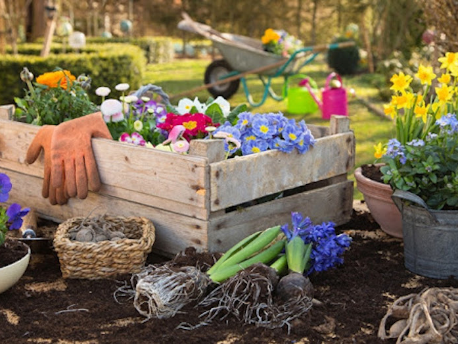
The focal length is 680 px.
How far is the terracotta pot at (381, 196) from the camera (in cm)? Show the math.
Edges: (365, 165), (396, 237)
Physical span ≈ 39.2 cm
Span in the image = sqrt((396 - 365)^2 + (237 - 165)^2) = 78 px
Distance from the camera = focal length * physical span / span in the image = 680 * 39.2 / 78 = 341.7 cm
